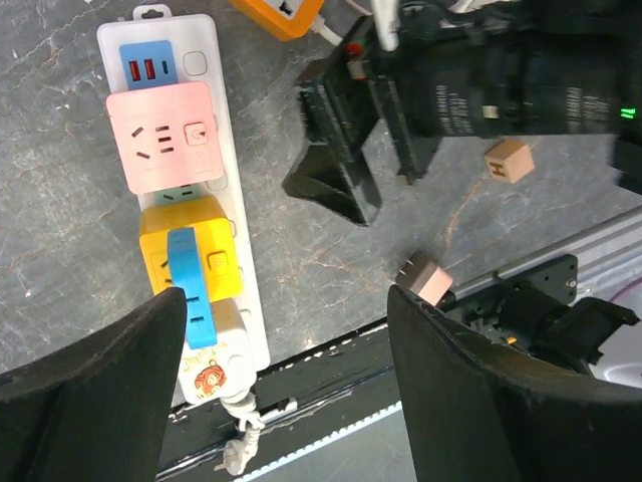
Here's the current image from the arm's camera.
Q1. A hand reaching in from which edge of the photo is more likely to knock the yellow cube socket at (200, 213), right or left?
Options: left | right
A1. left

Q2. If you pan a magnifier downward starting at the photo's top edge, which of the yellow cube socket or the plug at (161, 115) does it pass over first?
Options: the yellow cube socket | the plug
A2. the plug

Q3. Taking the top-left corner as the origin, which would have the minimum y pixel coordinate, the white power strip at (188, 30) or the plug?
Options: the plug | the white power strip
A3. the white power strip

